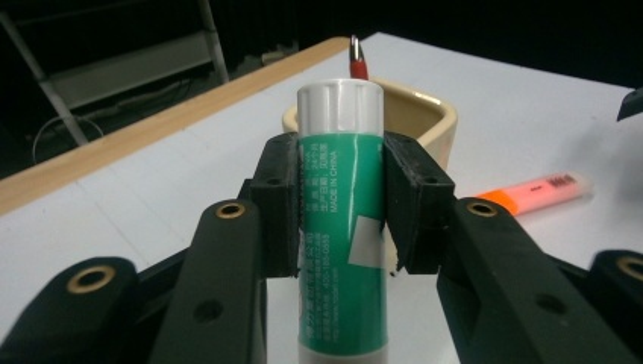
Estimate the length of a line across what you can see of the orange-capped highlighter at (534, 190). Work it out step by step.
True size ≈ 2.2 cm
Edges: (532, 181), (539, 208)
Size in pixels = √((539 - 532)² + (208 - 181)²) = 28 px
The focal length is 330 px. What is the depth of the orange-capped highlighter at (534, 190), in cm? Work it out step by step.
Depth = focal length · true size / size in pixels = 330 · 2.2 / 28 = 25.9 cm
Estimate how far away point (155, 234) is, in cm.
26.8
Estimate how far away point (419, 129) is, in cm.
21.2
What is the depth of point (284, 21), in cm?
229.0
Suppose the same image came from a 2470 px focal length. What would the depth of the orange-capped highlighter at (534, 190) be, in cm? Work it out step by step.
Depth = focal length · true size / size in pixels = 2470 · 2.2 / 28 = 194.1 cm
